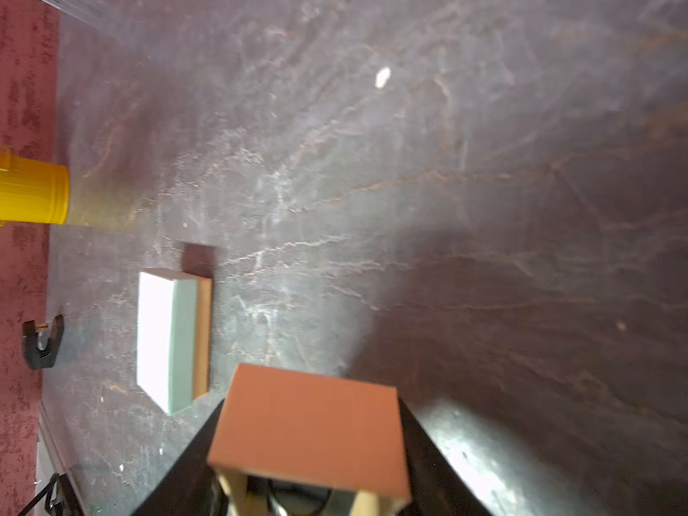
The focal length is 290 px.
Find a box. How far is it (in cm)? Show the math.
Position in the image: (304, 428)
Endpoints: (213, 439), (403, 439)
Size in the image = 403 − 213 = 190 px
Actual size ≈ 4.7 cm
Depth = focal length × actual size ÷ size in the image = 290 × 4.7 ÷ 190 = 7.2 cm
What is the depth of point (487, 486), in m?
0.097
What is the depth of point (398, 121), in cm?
11.9
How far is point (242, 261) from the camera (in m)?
0.181
